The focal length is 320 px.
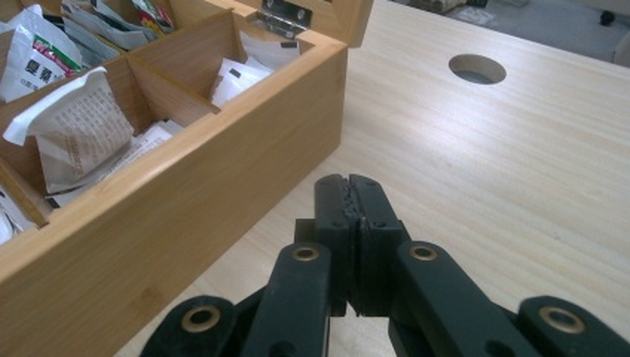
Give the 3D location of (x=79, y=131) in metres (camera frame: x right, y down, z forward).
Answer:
(-0.100, -0.020, 0.137)

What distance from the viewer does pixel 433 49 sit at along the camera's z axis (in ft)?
1.030

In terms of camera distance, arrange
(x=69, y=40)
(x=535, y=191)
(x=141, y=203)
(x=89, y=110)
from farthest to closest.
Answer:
(x=535, y=191), (x=69, y=40), (x=89, y=110), (x=141, y=203)

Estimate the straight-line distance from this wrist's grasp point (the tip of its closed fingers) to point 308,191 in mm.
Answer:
91

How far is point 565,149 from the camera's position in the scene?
22.8 centimetres

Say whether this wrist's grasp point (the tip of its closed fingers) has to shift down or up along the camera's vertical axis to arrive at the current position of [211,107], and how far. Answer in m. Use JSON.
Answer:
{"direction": "up", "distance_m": 0.036}

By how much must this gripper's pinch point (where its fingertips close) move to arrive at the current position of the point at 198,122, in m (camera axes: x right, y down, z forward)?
(-0.055, -0.029, 0.017)

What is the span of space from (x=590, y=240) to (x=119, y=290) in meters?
0.241

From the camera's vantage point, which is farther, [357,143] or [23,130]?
[357,143]

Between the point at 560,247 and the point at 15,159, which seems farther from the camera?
the point at 560,247

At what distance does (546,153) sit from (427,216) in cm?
10.9

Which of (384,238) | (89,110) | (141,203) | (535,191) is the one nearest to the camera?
(384,238)

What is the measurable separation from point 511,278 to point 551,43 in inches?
73.27

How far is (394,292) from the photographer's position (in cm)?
7.6

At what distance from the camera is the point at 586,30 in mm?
1623

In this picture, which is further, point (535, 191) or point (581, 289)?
point (535, 191)

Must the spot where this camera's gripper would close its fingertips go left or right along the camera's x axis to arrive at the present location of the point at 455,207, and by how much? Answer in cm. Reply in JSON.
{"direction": "right", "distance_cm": 7.7}

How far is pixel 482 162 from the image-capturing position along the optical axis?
0.720 feet

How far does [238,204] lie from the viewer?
0.162 meters

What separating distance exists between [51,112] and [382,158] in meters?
0.178

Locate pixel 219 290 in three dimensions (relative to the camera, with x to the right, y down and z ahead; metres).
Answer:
(-0.048, 0.057, 0.163)

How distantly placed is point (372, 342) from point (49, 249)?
0.427 feet

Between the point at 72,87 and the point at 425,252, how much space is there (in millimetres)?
150

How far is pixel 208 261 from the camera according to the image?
167mm

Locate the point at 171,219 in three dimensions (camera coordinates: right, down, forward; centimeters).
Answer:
(-5.7, 1.6, 12.9)

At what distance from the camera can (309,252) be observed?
7.3cm

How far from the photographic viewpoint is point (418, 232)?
7.27 inches
